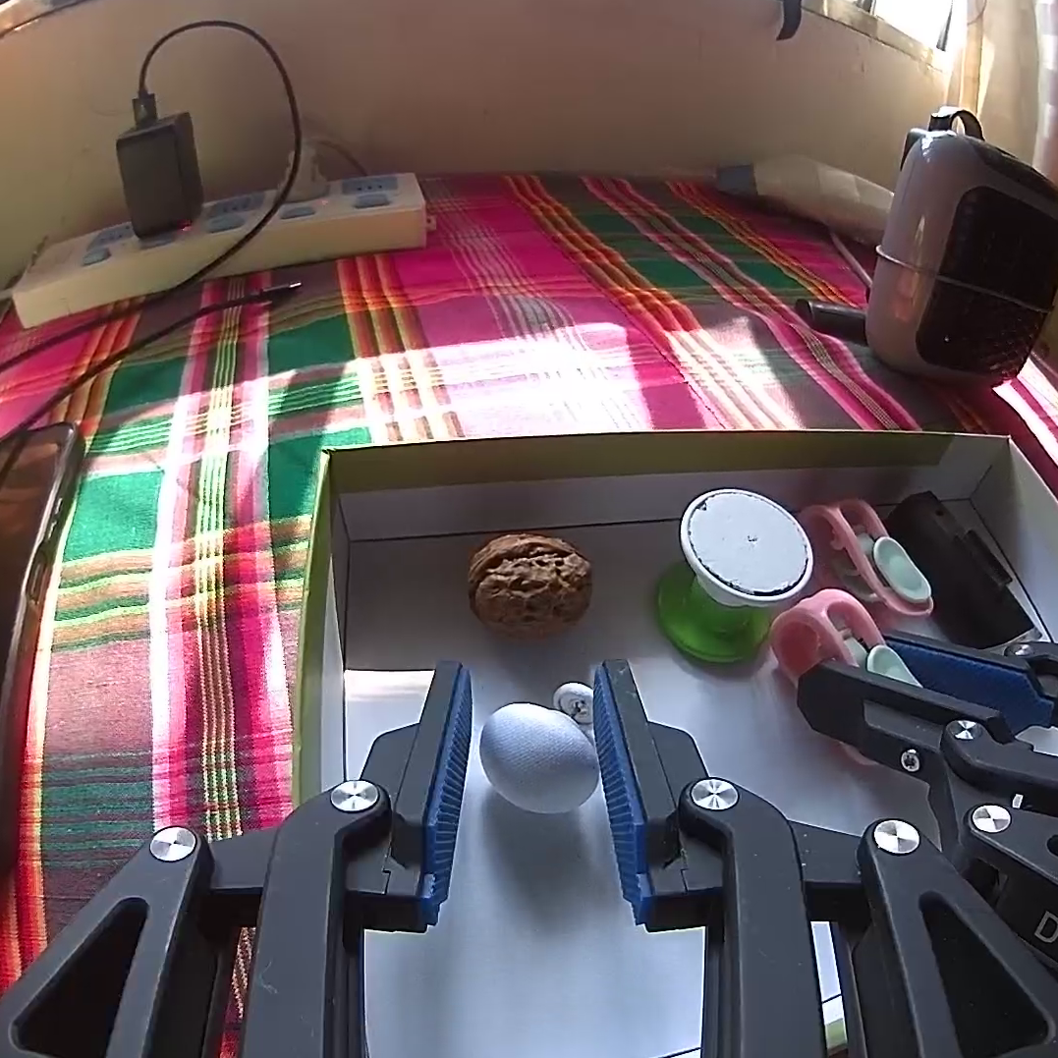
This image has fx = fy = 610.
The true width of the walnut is 2.9cm.
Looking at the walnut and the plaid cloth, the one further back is the plaid cloth.
